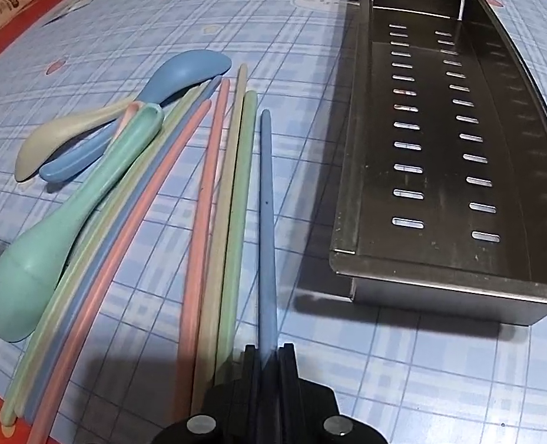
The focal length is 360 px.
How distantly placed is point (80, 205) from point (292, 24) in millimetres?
215

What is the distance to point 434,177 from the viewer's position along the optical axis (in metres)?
0.16

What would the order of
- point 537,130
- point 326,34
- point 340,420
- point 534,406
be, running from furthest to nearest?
point 326,34
point 537,130
point 534,406
point 340,420

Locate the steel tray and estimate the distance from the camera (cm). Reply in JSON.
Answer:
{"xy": [464, 277], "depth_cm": 9.4}

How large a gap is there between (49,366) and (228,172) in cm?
12.7

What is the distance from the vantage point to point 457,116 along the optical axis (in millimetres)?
186

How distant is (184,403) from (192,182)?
4.23 inches

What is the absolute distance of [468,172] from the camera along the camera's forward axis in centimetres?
16.3

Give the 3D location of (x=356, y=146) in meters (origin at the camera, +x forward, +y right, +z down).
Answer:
(0.126, 0.029, -0.027)

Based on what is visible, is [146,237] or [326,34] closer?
[146,237]

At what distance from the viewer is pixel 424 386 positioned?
0.375 feet

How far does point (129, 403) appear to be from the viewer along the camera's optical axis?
0.12m

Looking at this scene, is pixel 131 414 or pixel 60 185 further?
pixel 60 185

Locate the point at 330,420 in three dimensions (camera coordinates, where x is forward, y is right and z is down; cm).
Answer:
(7.7, 1.4, 4.7)

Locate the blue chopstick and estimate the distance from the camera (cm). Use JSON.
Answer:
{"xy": [267, 224], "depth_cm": 16.0}

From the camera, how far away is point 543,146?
0.13m

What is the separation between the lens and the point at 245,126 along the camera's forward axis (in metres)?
0.19

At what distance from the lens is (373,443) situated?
0.224 ft

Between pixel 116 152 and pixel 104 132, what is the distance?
36 millimetres
